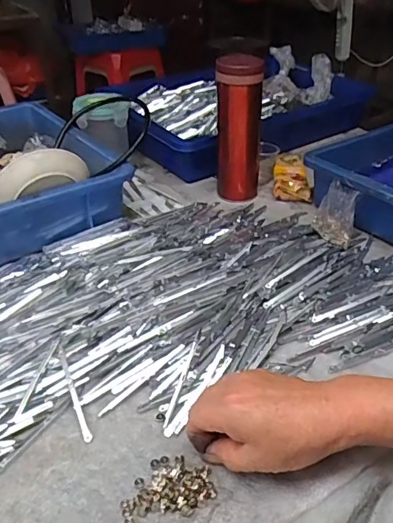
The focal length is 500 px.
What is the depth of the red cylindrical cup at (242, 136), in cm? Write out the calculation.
Opposite edges: (239, 53), (239, 201)
Physical size ≈ 20.2 cm
Apparent size = 201 − 53 = 148 px
Depth = focal length × physical size / apparent size = 500 × 20.2 / 148 = 68.2 cm
